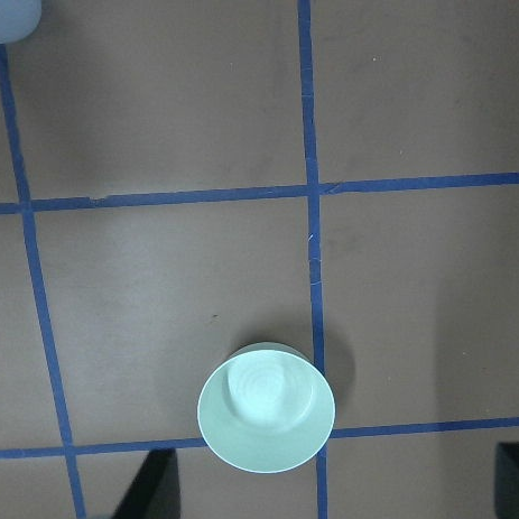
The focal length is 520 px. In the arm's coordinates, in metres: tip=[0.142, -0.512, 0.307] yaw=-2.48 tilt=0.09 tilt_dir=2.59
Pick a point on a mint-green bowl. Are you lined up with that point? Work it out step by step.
Mint-green bowl: at (266, 406)
Spot straight below the gripper: (297, 266)
Gap right in the picture ≈ -0.033 m
Gap up in the picture ≈ -0.135 m
Picture right, in the arm's axes = (cos(yaw), sin(yaw)) = (cos(-2.48), sin(-2.48)) = (-0.789, -0.614)
Picture up, in the arm's axes = (-sin(yaw), cos(yaw)) = (0.614, -0.789)
Move = gap right × picture right + gap up × picture up = -0.033 × (-0.789, -0.614) + (-0.135) × (0.614, -0.789) = (-0.057, 0.127) m
Target = tip + move = (0.142, -0.512) + (-0.057, 0.127) = (0.085, -0.385) m
Distance to move = √((-0.057)² + 0.127²) = 0.139 m
Lined up (within 0.02 m)? 0.139 ≥ 0.02, so no
